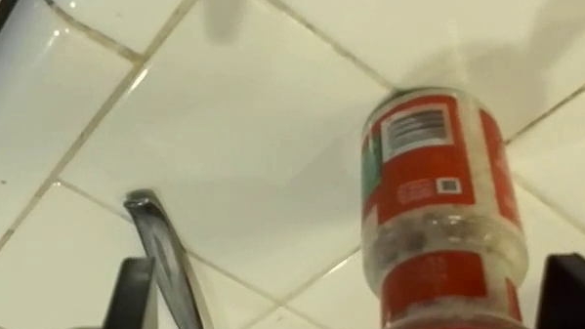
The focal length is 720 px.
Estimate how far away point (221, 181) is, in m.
0.275
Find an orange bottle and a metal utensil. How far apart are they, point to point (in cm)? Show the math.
Orange bottle: pixel (439, 167), depth ≈ 20.2 cm
Metal utensil: pixel (175, 274), depth ≈ 30.9 cm
Difference in the image plane ≈ 9.2 cm
Depth difference = 30.9 − 20.2 = 10.7 cm
Straight-line distance = √(difference in the image plane² + depth difference²) = √(9.2² + 10.7²) = 14.1 cm
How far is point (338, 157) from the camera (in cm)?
26.1
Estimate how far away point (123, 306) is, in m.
0.131
